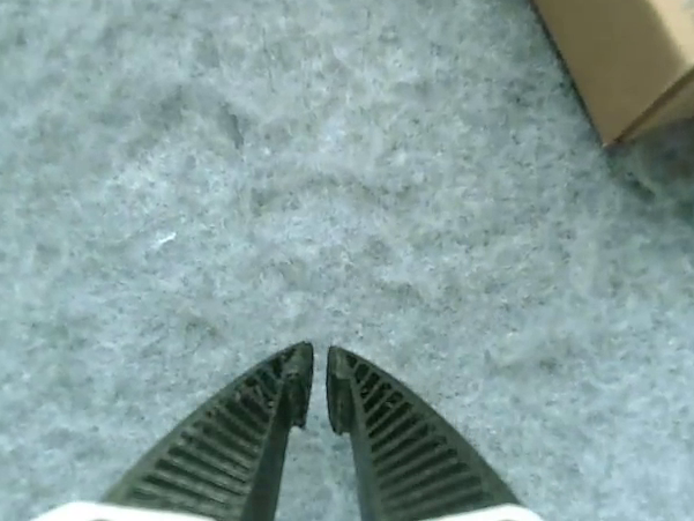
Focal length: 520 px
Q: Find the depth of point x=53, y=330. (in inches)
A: 5.7 inches
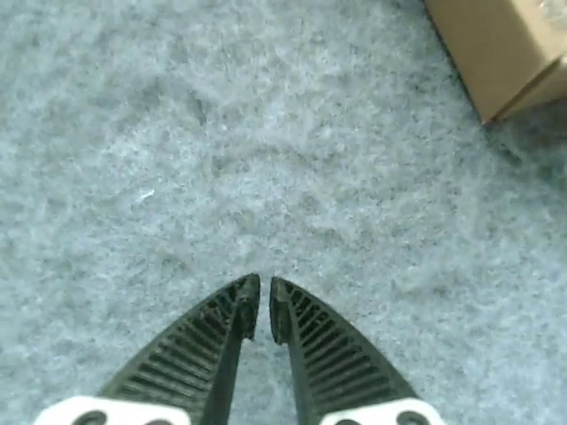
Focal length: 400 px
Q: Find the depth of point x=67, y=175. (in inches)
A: 5.9 inches
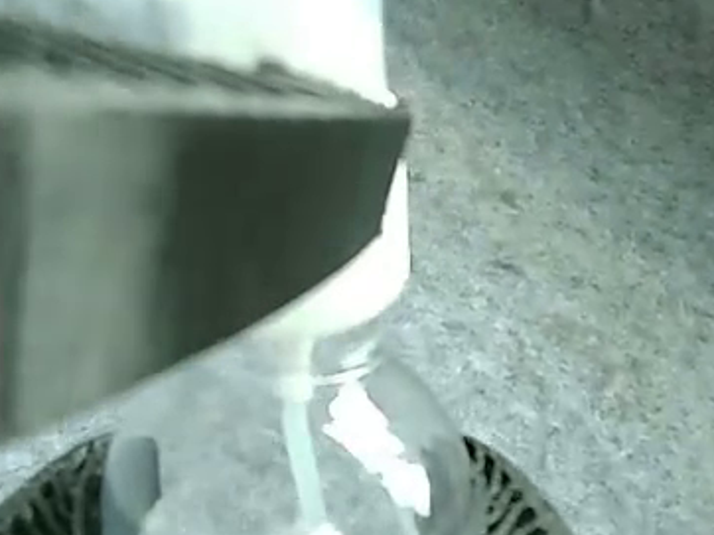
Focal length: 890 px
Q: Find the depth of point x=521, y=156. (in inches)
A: 12.0 inches
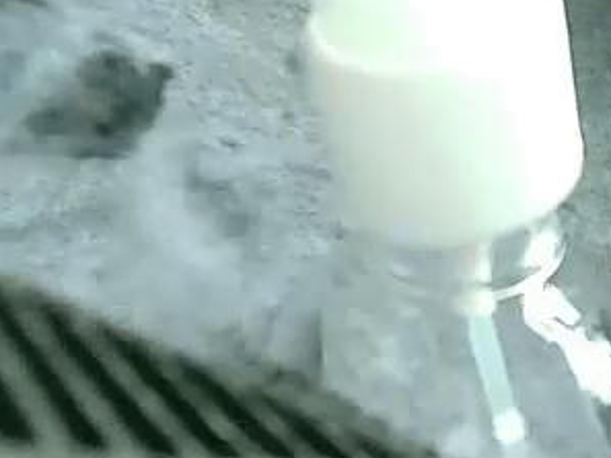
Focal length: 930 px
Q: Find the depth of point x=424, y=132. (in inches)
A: 2.8 inches
